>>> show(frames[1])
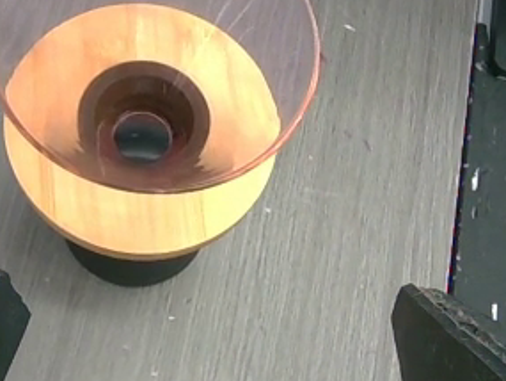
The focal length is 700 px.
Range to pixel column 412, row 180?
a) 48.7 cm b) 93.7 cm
a
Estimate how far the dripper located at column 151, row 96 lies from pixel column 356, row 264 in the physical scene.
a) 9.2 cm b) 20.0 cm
b
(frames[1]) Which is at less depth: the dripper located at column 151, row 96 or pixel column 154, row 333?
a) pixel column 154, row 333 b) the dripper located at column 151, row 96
b
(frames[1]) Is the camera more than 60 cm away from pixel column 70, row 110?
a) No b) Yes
a
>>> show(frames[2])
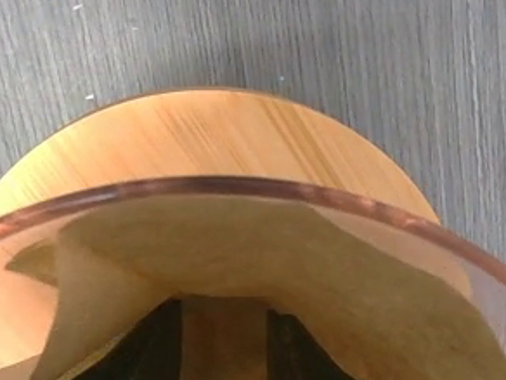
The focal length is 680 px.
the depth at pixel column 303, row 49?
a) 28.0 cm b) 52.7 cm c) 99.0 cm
a
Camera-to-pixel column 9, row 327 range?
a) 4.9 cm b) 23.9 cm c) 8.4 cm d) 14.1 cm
d
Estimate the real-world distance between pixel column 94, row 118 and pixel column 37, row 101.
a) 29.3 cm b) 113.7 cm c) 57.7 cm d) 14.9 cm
d
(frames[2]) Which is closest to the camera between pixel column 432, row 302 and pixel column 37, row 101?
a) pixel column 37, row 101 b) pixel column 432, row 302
b
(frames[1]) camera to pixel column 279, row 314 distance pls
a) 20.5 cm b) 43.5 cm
b
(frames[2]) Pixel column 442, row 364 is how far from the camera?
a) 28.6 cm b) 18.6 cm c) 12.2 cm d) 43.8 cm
c
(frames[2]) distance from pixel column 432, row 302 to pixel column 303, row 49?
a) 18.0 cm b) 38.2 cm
a
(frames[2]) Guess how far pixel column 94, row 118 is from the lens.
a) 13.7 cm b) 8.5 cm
a
